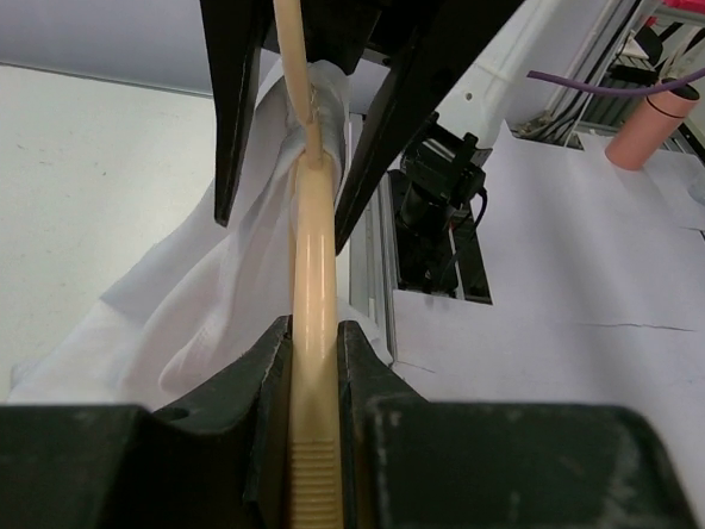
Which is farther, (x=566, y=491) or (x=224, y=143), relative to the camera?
(x=224, y=143)

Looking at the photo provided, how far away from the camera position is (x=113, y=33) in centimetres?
68.2

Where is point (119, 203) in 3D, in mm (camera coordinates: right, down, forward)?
(-267, -70, 525)

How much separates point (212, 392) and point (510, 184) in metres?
0.687

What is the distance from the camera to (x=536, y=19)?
418 mm

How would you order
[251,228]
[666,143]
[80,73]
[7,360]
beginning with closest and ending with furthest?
[251,228], [7,360], [80,73], [666,143]

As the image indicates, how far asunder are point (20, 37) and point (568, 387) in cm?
87.9

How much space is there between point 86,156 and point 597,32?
717 millimetres

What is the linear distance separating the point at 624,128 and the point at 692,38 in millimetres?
853

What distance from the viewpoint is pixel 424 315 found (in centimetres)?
51.2

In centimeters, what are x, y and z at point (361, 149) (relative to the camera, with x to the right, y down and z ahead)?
(0.3, -4.3, 17.7)

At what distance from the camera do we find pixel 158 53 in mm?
705

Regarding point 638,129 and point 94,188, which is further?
point 638,129

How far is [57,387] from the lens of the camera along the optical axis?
0.362m

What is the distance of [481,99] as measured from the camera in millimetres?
451

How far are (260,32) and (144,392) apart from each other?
28.5 centimetres

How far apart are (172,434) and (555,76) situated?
0.805m

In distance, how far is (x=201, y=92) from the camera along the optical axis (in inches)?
29.33

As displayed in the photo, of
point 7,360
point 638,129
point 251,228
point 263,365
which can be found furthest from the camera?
point 638,129

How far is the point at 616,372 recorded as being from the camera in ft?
1.717

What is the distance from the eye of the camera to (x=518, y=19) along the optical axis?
423mm

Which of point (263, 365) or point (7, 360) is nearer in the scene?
point (263, 365)

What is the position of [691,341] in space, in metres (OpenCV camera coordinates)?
(0.415, 0.094, 0.580)
